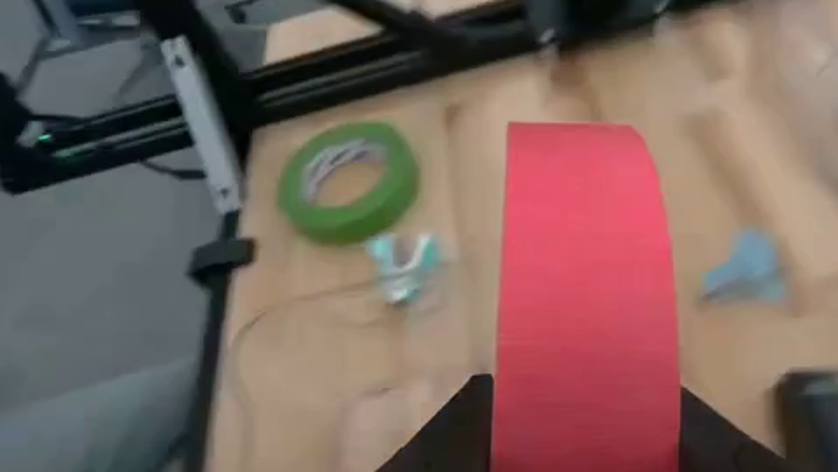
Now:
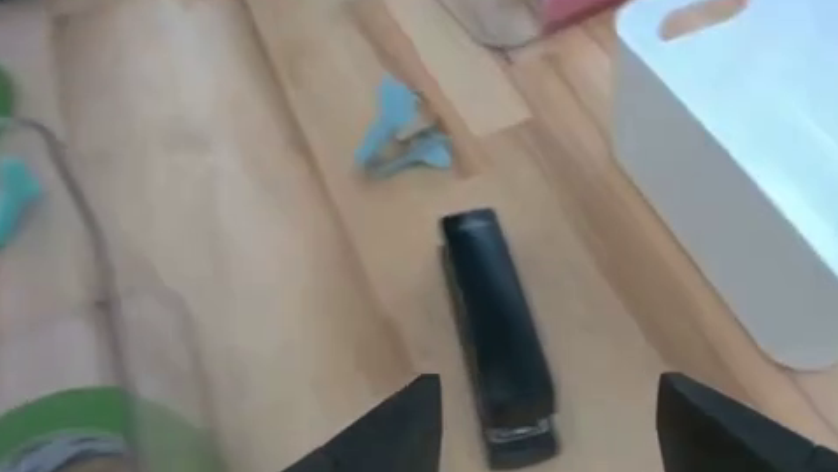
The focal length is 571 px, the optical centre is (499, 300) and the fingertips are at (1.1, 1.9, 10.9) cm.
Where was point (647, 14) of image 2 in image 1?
out of view
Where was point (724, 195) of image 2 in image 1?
out of view
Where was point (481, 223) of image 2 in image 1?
[826, 390]
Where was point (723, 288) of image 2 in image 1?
out of view
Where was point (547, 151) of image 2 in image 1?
out of view
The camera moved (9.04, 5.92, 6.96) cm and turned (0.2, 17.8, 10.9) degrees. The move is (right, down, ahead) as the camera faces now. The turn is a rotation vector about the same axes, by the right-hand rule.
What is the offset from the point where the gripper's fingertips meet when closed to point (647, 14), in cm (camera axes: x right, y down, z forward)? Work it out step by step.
Same point in image 1: out of view, so can't triangulate
Depth ~ 29.1 cm
Right of the camera = (x - centre x) * depth / focal length = (647 - 499) * 29.1 / 571 = 7.5 cm
Down from the camera = (y - centre y) * depth / focal length = (14 - 300) * 29.1 / 571 = -14.6 cm
Offset = (right, down, depth) - fingertips = (7.5, -14.6, 29.1) - (1.1, 1.9, 10.9) = (6.4, -16.5, 18.2) cm
Between the fingers? no
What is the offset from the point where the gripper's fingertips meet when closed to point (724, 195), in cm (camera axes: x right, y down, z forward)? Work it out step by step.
Same point in image 1: out of view, so can't triangulate
Depth ~ 24.7 cm
Right of the camera = (x - centre x) * depth / focal length = (724 - 499) * 24.7 / 571 = 9.7 cm
Down from the camera = (y - centre y) * depth / focal length = (195 - 300) * 24.7 / 571 = -4.5 cm
Offset = (right, down, depth) - fingertips = (9.7, -4.5, 24.7) - (1.1, 1.9, 10.9) = (8.6, -6.4, 13.8) cm
Between the fingers? no
